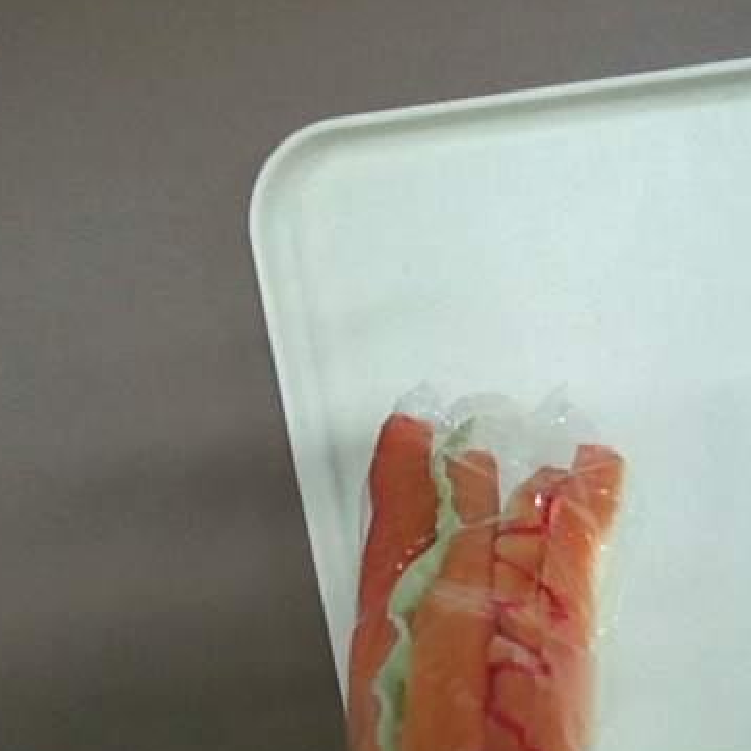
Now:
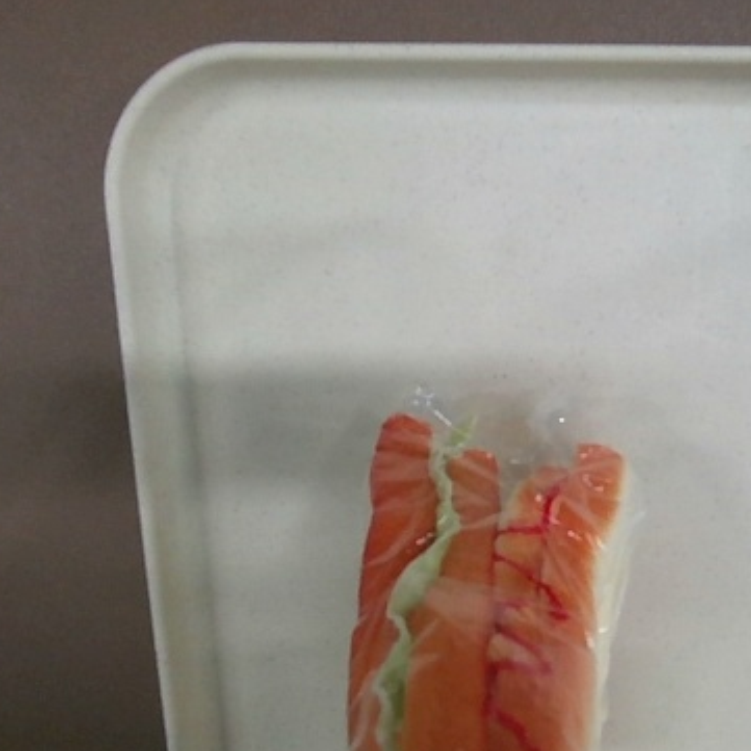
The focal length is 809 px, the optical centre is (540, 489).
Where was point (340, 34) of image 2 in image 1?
[395, 103]
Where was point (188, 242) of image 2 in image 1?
[306, 266]
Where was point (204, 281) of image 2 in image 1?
[320, 292]
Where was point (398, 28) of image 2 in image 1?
[435, 93]
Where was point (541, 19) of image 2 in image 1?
[535, 71]
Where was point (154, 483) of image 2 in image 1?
[300, 445]
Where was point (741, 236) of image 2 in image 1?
[701, 202]
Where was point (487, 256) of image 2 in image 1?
[519, 245]
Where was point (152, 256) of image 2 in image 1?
[282, 280]
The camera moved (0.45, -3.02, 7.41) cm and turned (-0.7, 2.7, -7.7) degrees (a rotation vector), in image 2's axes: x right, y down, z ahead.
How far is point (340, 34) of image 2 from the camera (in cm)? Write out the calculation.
In image 1: (395, 103)
Lens distortion: small
With the camera's turn undone = (395, 103) rotated by (0.7, -2.7, 7.7) degrees = (409, 69)
Disparity in x = 409 - 340 = 69 px
Pixels from centre = 409 - 540 = -131 px
Depth = (focal length × move right - pixels from centre × move ahead) / disparity = (809 × 0.45 - (-131) × 7.41) / 69 = (364.05 - (-970.71)) / 69 = 1334.76 / 69 = 19.3 cm
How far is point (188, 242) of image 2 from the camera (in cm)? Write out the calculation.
In image 1: (306, 266)
Lens distortion: small
With the camera's turn undone = (306, 266) rotated by (0.7, -2.7, 7.7) degrees = (297, 220)
Disparity in x = 297 - 188 = 109 px
Pixels from centre = 297 - 540 = -243 px
Depth = (focal length × move right - pixels from centre × move ahead) / disparity = (809 × 0.45 - (-243) × 7.41) / 109 = (364.05 - (-1800.63)) / 109 = 2164.68 / 109 = 19.9 cm
